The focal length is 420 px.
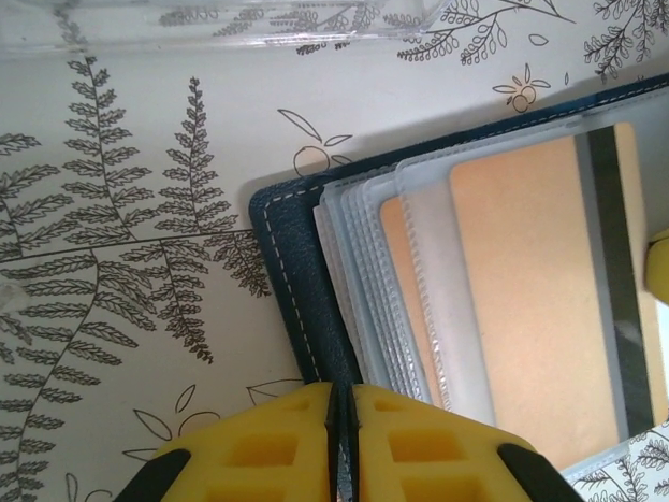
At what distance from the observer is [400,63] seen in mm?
103

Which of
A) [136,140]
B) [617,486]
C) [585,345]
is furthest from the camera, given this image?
[617,486]

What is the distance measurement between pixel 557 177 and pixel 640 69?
6.4 centimetres

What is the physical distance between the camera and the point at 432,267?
96mm

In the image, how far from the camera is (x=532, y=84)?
0.117 m

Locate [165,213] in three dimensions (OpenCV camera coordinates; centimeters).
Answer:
(-3.6, -0.8, 8.9)

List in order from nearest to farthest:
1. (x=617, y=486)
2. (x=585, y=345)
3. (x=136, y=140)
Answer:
(x=136, y=140) < (x=585, y=345) < (x=617, y=486)

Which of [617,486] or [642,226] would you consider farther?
[617,486]

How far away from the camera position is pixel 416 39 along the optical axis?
0.342 ft

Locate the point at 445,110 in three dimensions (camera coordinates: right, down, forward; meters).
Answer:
(0.029, -0.037, 0.108)

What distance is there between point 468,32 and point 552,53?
1.13 inches

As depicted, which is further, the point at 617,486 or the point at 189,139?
the point at 617,486

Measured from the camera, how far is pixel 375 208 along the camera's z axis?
0.299ft

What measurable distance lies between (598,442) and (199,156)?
0.416 feet

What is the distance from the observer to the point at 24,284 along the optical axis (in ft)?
0.267

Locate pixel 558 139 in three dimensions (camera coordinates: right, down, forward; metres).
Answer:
(0.055, -0.027, 0.101)

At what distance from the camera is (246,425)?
0.071 m

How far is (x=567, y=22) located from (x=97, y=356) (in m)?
0.150

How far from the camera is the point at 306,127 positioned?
97 mm

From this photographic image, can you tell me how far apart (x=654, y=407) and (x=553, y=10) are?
0.382 feet

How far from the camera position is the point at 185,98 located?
0.088 m

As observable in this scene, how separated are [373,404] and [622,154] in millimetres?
90

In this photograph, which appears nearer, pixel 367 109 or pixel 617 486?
pixel 367 109
